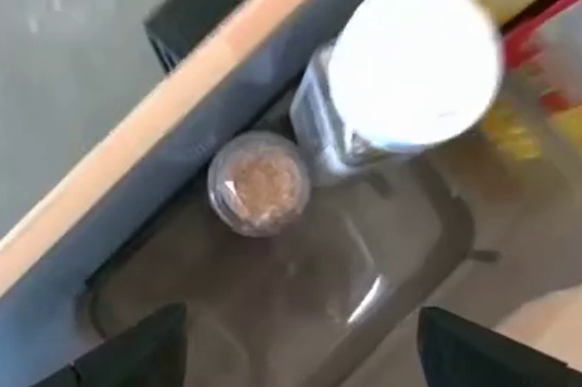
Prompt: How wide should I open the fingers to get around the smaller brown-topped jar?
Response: Somewhere near 37 mm.

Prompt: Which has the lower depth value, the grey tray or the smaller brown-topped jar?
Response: The smaller brown-topped jar is nearer the lens.

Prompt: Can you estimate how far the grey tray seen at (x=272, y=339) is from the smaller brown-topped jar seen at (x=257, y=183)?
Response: About 95 mm apart.

